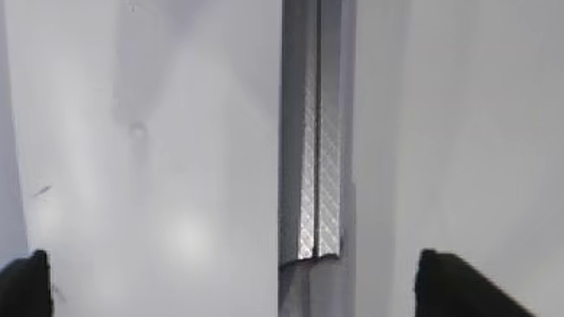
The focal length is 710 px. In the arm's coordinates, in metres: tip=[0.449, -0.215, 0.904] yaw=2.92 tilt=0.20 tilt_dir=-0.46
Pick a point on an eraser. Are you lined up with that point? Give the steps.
Eraser: at (143, 119)
Spot straight below the gripper: (258, 200)
Error right in the picture ≈ -0.027 m
Error up in the picture ≈ 0.018 m
Picture right, in the arm's axes = (cos(yaw), sin(yaw)) = (cos(2.92), sin(2.92)) = (-0.976, 0.220)
Picture up, in the arm's axes = (-sin(yaw), cos(yaw)) = (-0.220, -0.976)
Move = error right × picture right + error up × picture up = -0.027 × (-0.976, 0.220) + 0.018 × (-0.220, -0.976) = (0.022, -0.024) m
Goal = tip + move = (0.449, -0.215) + (0.022, -0.024) = (0.471, -0.239) m
Length of the move = √(0.022² + (-0.024)²) = 0.033 m
Lined up (within 0.02 m)? 0.033 ≥ 0.02, so no
